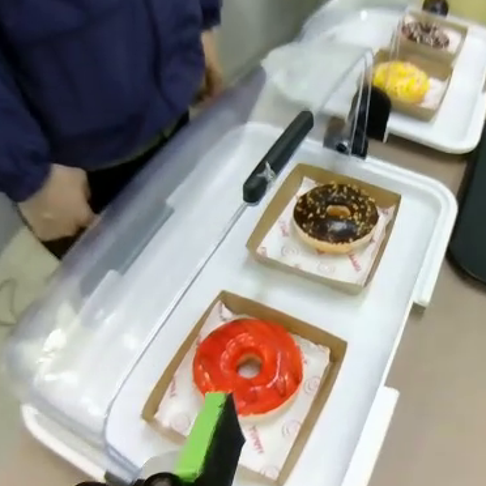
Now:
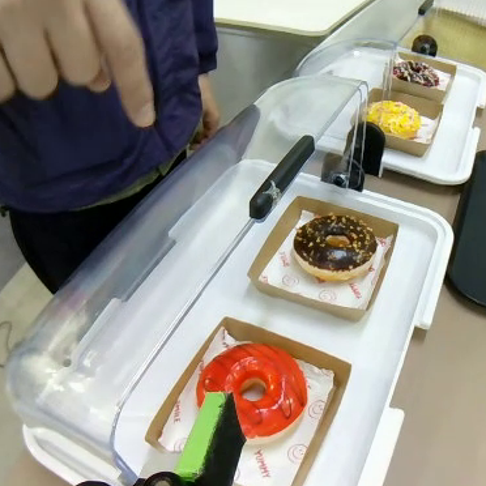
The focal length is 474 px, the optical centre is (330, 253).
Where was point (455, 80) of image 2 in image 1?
[466, 42]
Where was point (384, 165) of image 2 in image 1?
[390, 130]
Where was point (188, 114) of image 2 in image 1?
[191, 73]
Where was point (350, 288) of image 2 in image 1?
[350, 260]
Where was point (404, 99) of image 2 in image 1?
[413, 60]
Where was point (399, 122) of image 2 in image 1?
[406, 84]
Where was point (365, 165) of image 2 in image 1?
[369, 131]
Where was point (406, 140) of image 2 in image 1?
[413, 104]
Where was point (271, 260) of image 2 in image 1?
[270, 230]
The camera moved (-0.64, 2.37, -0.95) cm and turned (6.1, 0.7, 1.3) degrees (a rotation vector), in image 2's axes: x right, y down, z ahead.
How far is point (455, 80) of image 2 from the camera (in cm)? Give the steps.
In image 1: (466, 42)
Lens distortion: too large to triangulate
Estimated depth ≈ 93.0 cm
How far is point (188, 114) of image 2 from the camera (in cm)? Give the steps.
In image 1: (191, 73)
Lens distortion: too large to triangulate
Estimated depth ≈ 67.1 cm
